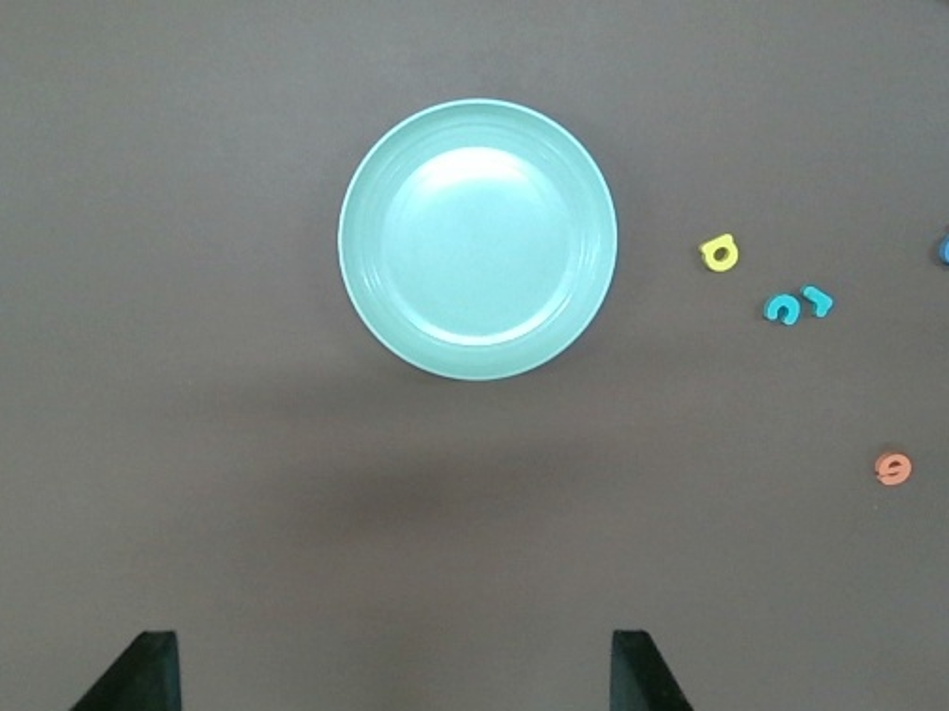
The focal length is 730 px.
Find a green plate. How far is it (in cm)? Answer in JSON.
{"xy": [476, 240], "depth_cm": 53.7}
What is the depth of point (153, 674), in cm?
13.7
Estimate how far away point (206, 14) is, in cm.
50.7
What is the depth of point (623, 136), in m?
0.530
